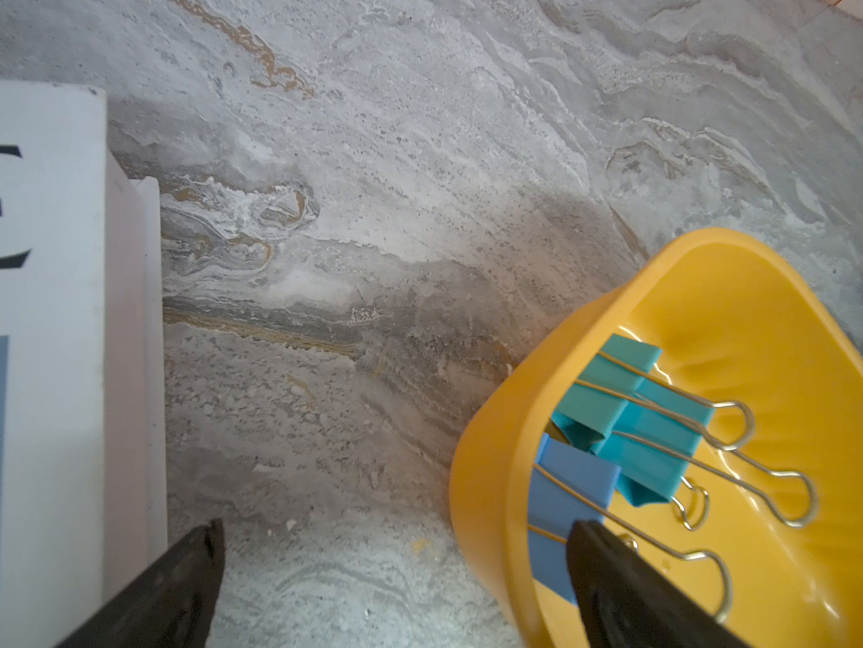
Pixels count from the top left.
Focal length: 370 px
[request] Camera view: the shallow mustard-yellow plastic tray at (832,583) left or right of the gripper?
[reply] Right
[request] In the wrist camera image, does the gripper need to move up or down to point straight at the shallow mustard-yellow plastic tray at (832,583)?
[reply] Down
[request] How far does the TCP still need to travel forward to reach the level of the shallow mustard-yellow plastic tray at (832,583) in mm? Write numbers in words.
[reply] Forty-three millimetres
